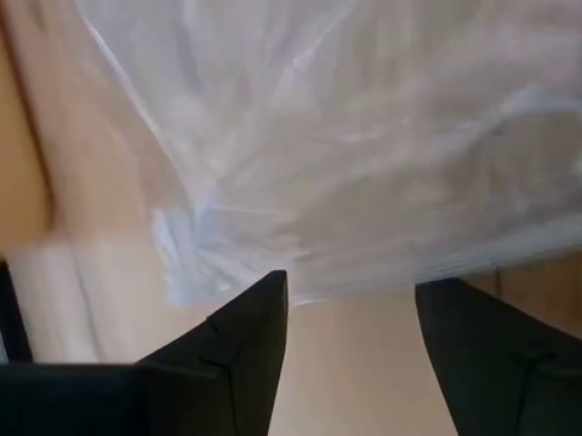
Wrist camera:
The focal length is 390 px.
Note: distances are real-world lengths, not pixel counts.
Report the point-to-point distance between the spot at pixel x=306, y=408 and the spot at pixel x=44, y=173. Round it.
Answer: 24 centimetres
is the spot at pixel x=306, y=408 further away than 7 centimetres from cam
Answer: Yes
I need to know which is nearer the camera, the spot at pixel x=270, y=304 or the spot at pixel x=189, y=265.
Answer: The spot at pixel x=270, y=304
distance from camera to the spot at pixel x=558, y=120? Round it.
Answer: 8 centimetres
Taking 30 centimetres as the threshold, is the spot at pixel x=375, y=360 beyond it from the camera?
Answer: No
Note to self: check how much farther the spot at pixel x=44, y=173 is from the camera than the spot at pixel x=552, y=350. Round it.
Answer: 22 centimetres
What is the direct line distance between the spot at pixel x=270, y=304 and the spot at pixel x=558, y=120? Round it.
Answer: 8 centimetres
